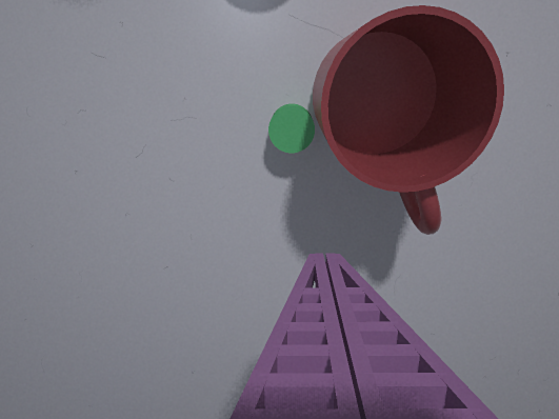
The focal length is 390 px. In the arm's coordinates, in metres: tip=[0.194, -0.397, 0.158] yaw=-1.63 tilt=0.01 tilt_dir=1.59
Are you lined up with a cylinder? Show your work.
Cylinder: at (292, 128)
Where the gripper would land: (307, 161)
Error right in the image ≈ -0.010 m
Error up in the image ≈ 0.023 m
Image right, in the arm's axes = (cos(yaw), sin(yaw)) = (cos(-1.63), sin(-1.63)) = (-0.059, -0.998)
Image up, in the arm's axes = (-sin(yaw), cos(yaw)) = (0.998, -0.059)
Move = error right × image right + error up × image up = -0.010 × (-0.059, -0.998) + 0.023 × (0.998, -0.059) = (0.024, 0.009) m
Target = tip + move = (0.194, -0.397) + (0.024, 0.009) = (0.218, -0.388) m
Length of the move = √(0.024² + 0.009²) = 0.026 m
Lined up (within 0.02 m)? 0.026 ≥ 0.02, so no
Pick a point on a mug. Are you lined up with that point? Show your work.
Mug: at (411, 103)
Where the gripper would land: (307, 161)
Error right in the image ≈ 0.061 m
Error up in the image ≈ 0.036 m
Image right, in the arm's axes = (cos(yaw), sin(yaw)) = (cos(-1.63), sin(-1.63)) = (-0.059, -0.998)
Image up, in the arm's axes = (-sin(yaw), cos(yaw)) = (0.998, -0.059)
Move = error right × image right + error up × image up = 0.061 × (-0.059, -0.998) + 0.036 × (0.998, -0.059) = (0.032, -0.063) m
Target = tip + move = (0.194, -0.397) + (0.032, -0.063) = (0.226, -0.460) m
Length of the move = √(0.032² + (-0.063)²) = 0.071 m
Lined up (within 0.02 m)? 0.071 ≥ 0.02, so no
